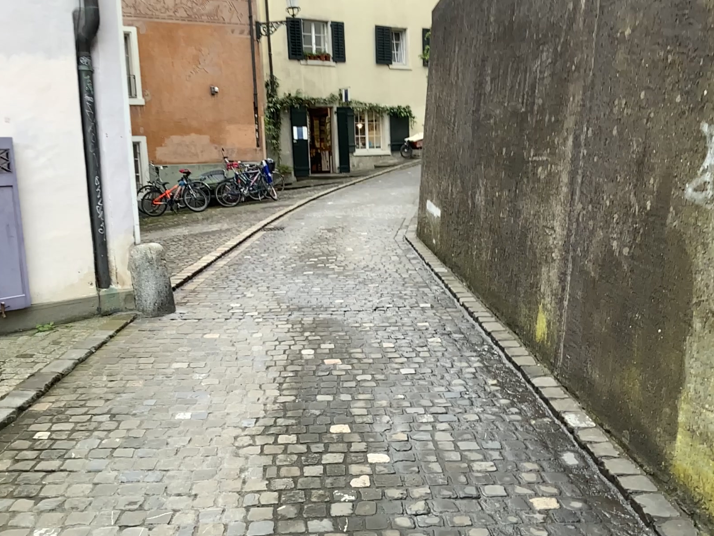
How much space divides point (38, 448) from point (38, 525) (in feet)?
2.19

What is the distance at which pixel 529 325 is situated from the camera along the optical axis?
436 centimetres

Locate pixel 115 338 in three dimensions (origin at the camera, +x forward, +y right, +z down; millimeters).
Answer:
(4705, -1610, 468)

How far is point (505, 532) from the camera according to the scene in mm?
2496

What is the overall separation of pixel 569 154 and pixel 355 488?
212cm

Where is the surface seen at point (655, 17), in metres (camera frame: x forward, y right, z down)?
(2.94, 1.22, -1.02)

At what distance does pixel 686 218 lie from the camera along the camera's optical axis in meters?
2.64

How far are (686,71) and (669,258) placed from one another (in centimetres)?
70

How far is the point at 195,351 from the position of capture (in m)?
4.46

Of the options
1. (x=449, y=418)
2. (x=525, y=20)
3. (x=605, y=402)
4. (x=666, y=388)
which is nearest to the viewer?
(x=666, y=388)

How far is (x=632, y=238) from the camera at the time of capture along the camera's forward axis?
3062 mm

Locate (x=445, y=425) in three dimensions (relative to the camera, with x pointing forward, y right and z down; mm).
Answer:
(3376, 421, 746)

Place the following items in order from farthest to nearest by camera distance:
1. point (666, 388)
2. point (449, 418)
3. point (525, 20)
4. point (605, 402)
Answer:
point (525, 20) → point (449, 418) → point (605, 402) → point (666, 388)

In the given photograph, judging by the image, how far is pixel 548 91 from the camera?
164 inches

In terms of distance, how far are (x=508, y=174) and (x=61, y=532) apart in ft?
11.7

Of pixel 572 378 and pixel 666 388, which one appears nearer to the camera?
pixel 666 388

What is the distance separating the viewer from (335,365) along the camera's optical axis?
4201mm

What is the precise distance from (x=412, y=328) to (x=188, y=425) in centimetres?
194

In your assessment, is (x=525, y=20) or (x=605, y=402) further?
(x=525, y=20)

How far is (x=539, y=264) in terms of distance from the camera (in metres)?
4.23

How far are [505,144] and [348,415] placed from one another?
2.43 meters

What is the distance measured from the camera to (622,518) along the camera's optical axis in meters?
2.55
